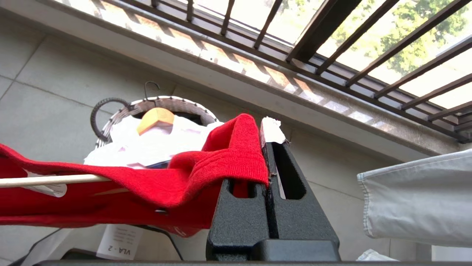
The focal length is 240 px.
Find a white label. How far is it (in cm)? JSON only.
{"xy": [122, 235], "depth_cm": 68.3}
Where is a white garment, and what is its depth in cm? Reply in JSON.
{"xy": [418, 190], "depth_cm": 56.2}
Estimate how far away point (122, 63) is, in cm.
110.4
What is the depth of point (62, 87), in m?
1.01
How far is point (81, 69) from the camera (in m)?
1.05
